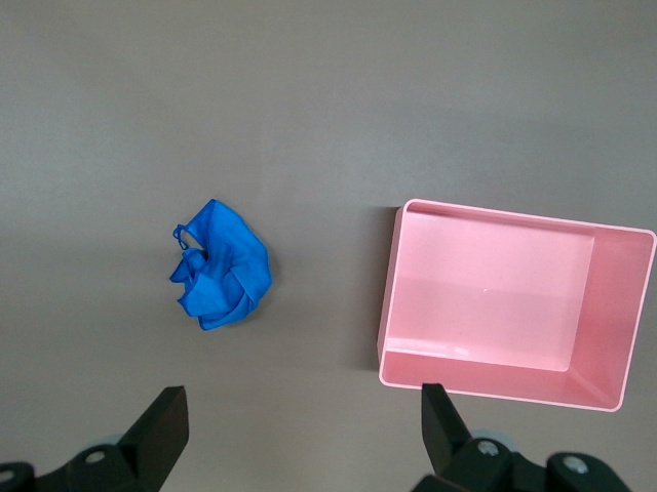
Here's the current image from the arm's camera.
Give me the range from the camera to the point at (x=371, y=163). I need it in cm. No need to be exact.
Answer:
Around 58 centimetres.
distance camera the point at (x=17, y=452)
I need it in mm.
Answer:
Around 628 millimetres.
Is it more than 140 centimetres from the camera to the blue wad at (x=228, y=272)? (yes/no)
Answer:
No.
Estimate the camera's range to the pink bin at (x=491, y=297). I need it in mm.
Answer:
Around 601 millimetres.
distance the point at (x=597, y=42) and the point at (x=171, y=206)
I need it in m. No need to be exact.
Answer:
Around 0.66 metres.
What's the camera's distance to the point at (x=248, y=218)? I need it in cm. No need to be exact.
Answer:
Around 59 centimetres.
